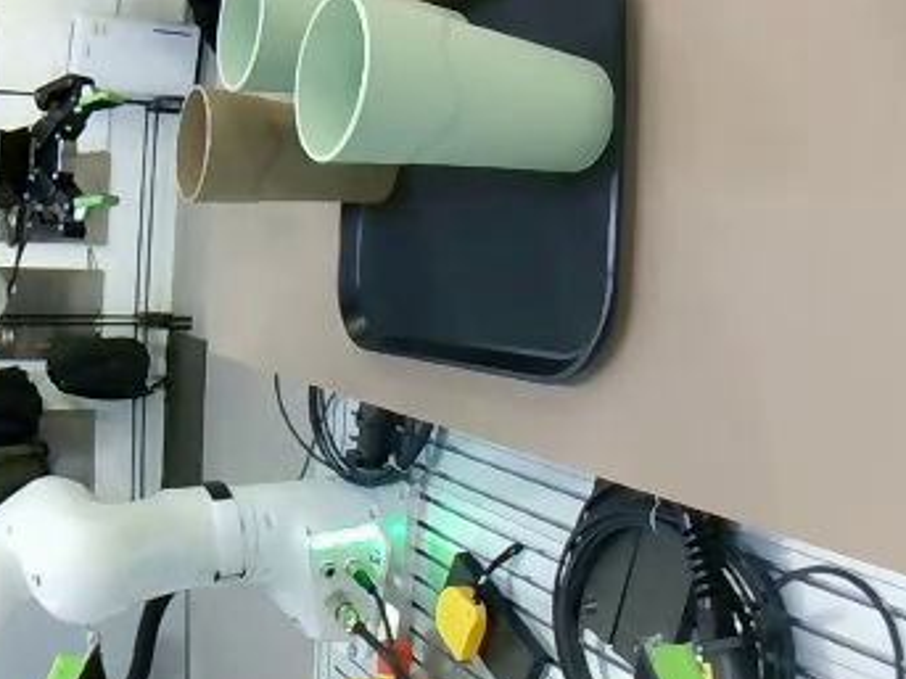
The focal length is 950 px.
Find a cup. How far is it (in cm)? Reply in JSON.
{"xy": [400, 80], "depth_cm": 42.4}
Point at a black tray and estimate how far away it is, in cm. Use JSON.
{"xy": [487, 270], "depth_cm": 61.2}
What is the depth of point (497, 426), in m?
0.607
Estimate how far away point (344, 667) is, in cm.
110.7
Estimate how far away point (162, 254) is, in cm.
430.8
